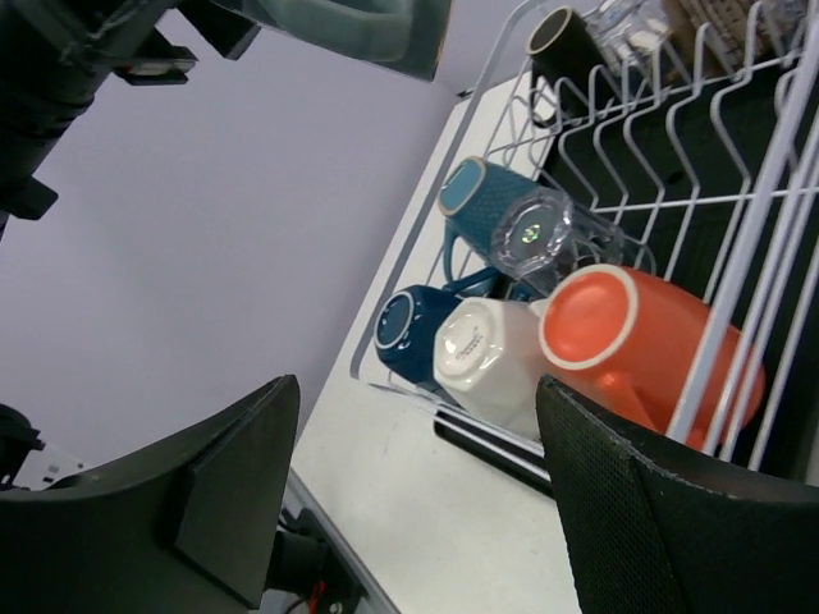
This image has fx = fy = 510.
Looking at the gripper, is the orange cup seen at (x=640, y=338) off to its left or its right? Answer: right
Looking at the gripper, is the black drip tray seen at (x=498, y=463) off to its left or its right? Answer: right
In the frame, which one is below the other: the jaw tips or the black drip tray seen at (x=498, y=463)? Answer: the black drip tray seen at (x=498, y=463)
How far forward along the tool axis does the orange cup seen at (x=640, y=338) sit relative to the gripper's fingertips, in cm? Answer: 5.3
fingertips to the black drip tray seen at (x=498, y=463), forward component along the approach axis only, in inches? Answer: 3.6
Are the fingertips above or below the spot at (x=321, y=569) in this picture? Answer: above
